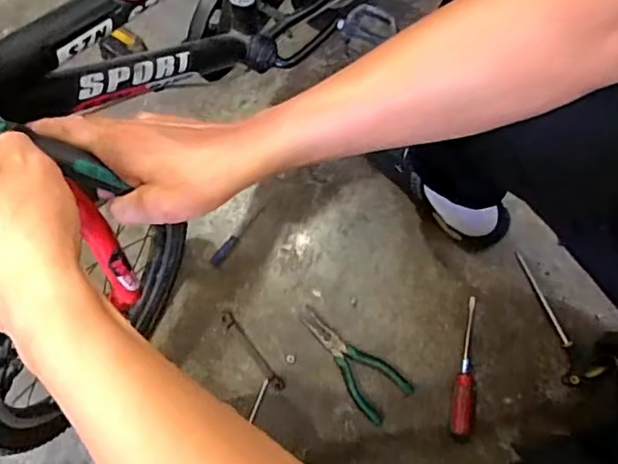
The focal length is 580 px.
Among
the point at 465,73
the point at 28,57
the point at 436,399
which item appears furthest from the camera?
the point at 436,399

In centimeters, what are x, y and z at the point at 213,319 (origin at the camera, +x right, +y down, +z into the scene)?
(-14.9, 13.6, 89.6)

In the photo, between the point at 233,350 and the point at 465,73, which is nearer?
the point at 465,73

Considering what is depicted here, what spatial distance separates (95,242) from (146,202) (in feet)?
0.667

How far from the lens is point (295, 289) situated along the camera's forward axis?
888 millimetres

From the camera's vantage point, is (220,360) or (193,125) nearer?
(193,125)

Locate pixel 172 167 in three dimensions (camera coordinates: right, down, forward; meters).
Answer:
(-0.090, -0.042, 0.378)

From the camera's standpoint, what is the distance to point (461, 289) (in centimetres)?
87.3

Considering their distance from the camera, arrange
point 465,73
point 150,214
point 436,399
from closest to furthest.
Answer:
point 465,73 < point 150,214 < point 436,399

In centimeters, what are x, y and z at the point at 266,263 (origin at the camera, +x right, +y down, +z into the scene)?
(-6.7, 4.9, 90.0)

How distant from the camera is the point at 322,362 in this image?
2.793 feet

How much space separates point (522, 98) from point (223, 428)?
26.3 cm

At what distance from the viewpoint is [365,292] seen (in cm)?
86.3

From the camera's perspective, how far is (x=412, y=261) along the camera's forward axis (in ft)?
2.883

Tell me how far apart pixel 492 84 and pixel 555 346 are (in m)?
0.605

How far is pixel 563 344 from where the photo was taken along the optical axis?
2.746ft

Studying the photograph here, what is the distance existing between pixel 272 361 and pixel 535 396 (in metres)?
0.381

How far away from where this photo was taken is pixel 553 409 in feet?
2.644

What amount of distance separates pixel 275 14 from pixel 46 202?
57.1cm

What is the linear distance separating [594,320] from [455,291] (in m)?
0.202

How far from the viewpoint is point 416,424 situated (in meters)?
0.817

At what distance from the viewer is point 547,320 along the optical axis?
855 millimetres
